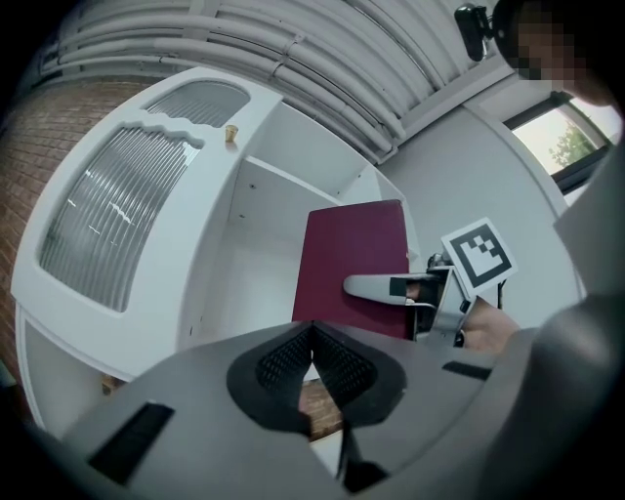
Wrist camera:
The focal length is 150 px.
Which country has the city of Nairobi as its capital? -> Nairobi is the capital of Kenya.
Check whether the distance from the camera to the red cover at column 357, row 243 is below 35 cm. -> Yes
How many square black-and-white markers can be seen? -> There is one square black-and-white marker.
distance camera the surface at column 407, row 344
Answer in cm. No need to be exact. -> 6 cm
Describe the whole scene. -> A white cabinet with a ribbed glass door stands open in a room with a brick surface on the left and a white ceiling with pipes. A gripper held in someone's hand is against a flat maroon item in front of the cabinet, and another gripper fills the bottom of the view. Part of a person can be seen at the right, near a window.
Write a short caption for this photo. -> A hand-held gripper touches a flat maroon item beside an open white cabinet.
